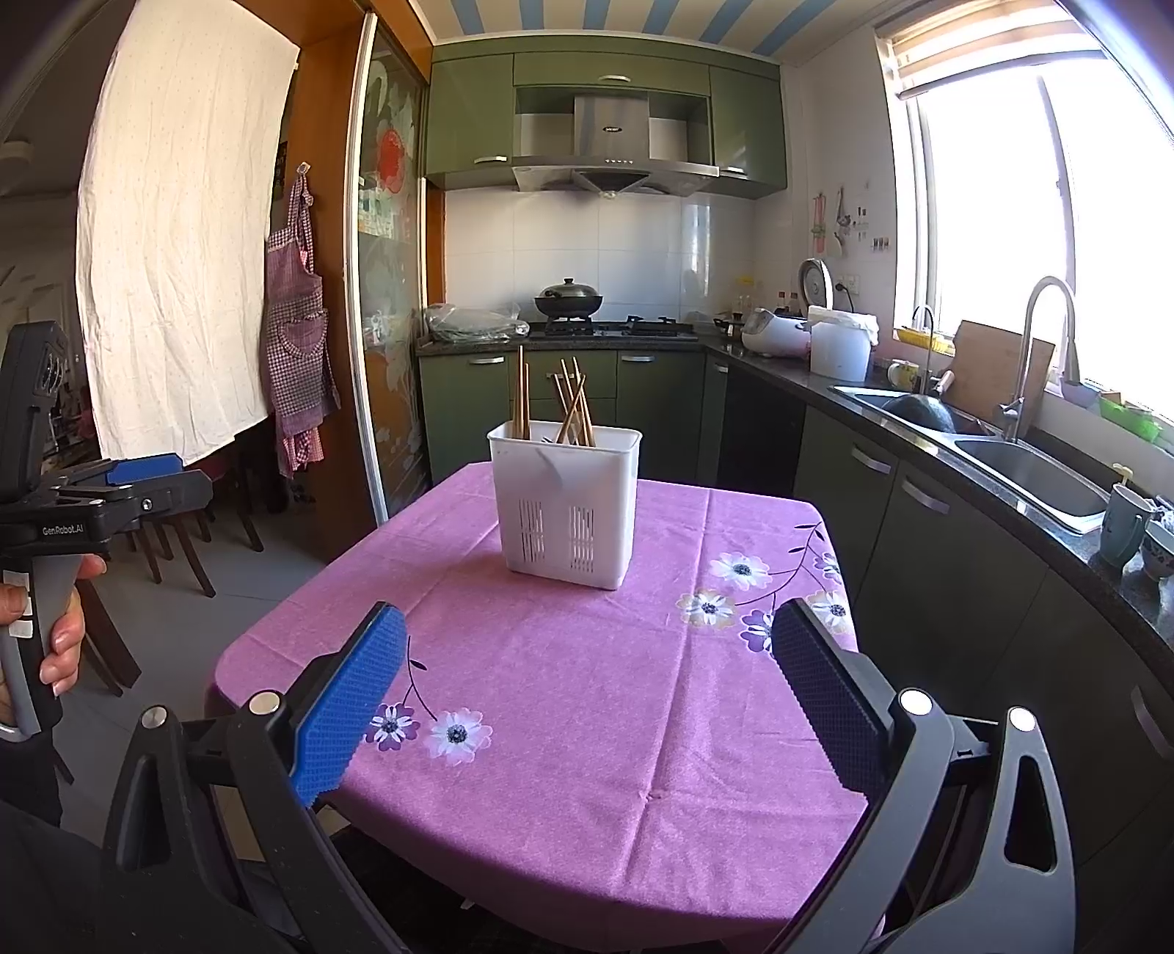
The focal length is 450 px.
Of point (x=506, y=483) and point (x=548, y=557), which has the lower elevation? Point (x=548, y=557).
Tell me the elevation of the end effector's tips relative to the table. Approximately 208 millimetres.
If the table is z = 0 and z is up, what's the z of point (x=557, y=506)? Approximately 94 millimetres.
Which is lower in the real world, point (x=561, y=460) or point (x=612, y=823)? Point (x=612, y=823).
